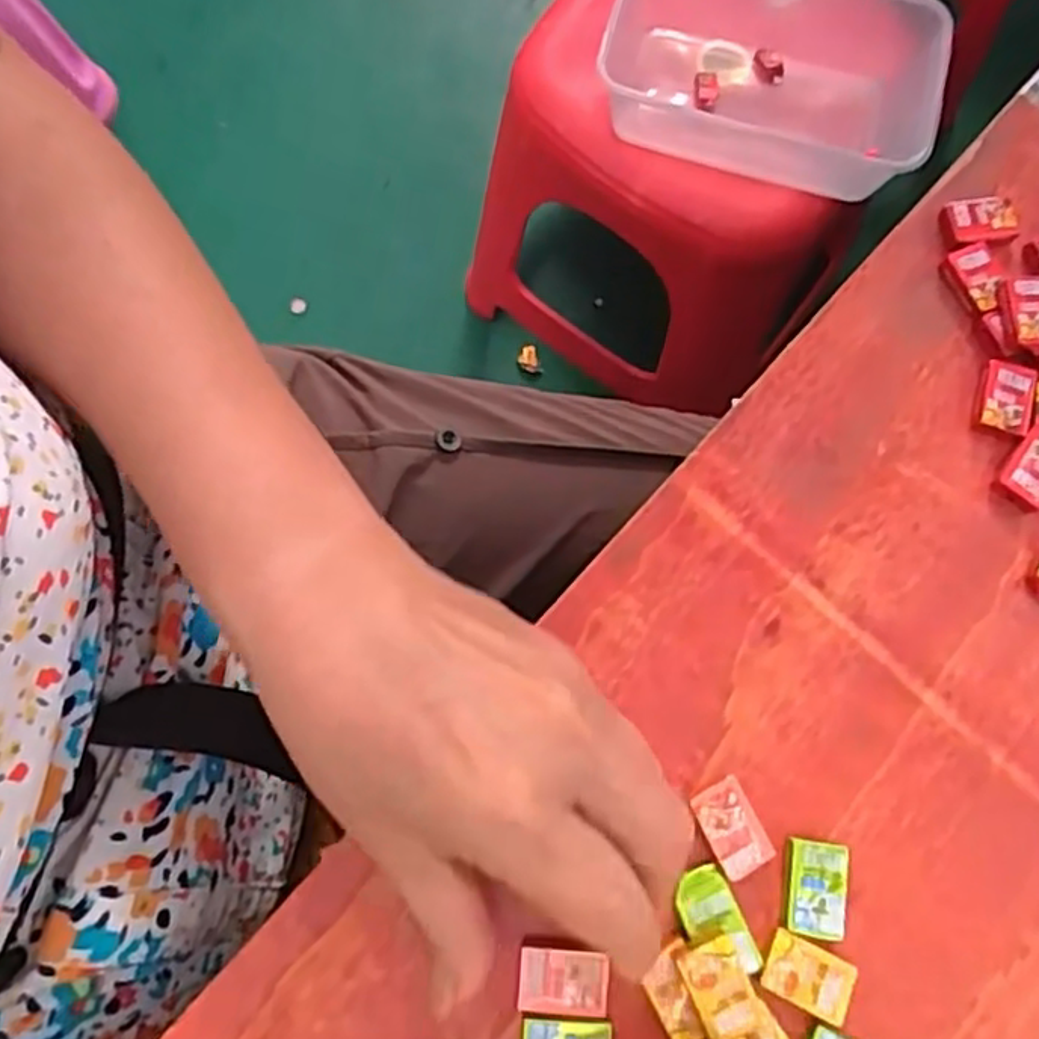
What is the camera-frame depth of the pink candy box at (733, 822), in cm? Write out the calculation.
Edges: (709, 785), (754, 872)
Real span across the line of sight ≈ 3.0 cm
Span in the image = √((754 - 709)² + (872 - 785)²) = 98 px
Focal length ≈ 890 px
Depth = focal length · real span / span in the image = 890 · 3.0 / 98 = 27.2 cm
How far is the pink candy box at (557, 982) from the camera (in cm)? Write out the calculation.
Edges: (517, 982), (609, 982)
Real span across the line of sight ≈ 2.6 cm
Span in the image = 609 - 517 = 92 px
Depth = focal length · real span / span in the image = 890 · 2.6 / 92 = 25.2 cm
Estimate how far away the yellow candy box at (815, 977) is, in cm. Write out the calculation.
Edges: (766, 956), (852, 998)
Real span across the line of sight ≈ 2.7 cm
Span in the image = √((852 - 766)² + (998 - 956)²) = 96 px
Depth = focal length · real span / span in the image = 890 · 2.7 / 96 = 25.0 cm
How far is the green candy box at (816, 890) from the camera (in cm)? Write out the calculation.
Edges: (819, 840), (814, 941)
Real span across the line of sight ≈ 3.0 cm
Span in the image = √((819 - 814)² + (941 - 840)²) = 101 px
Depth = focal length · real span / span in the image = 890 · 3.0 / 101 = 26.4 cm
